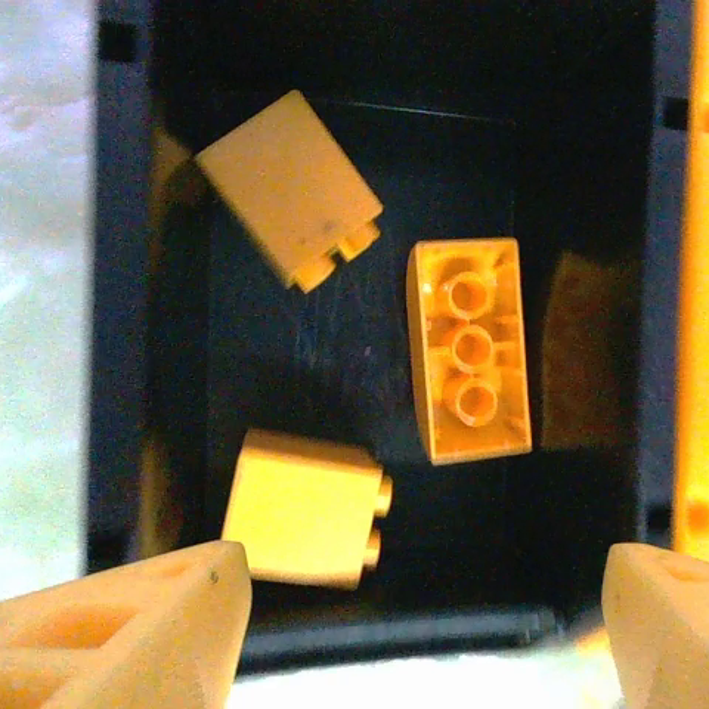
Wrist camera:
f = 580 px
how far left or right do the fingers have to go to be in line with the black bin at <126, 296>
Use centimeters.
Left 5.4 cm

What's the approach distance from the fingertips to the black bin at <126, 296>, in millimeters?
25 mm

